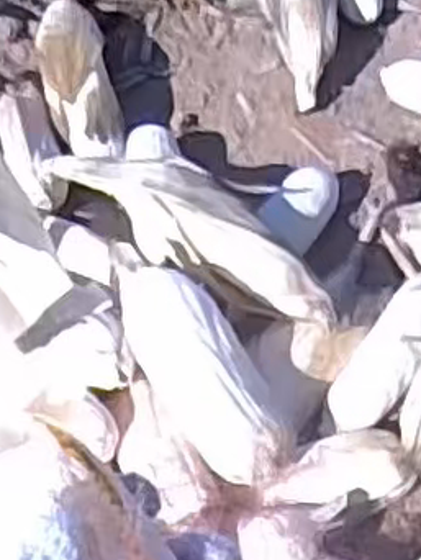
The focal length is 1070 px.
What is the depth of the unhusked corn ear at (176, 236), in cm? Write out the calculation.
Edges: (46, 167), (336, 322)
True size ≈ 28.6 cm
Size in the image = √((336 - 46)² + (322 - 167)²) = 329 px
Distance from the camera = focal length × true size / size in the image = 1070 × 28.6 / 329 = 93.0 cm
